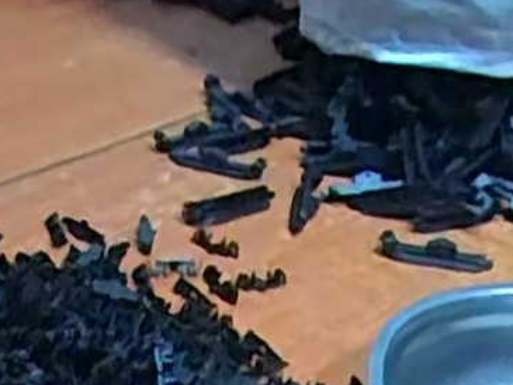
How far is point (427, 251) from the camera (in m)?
0.679
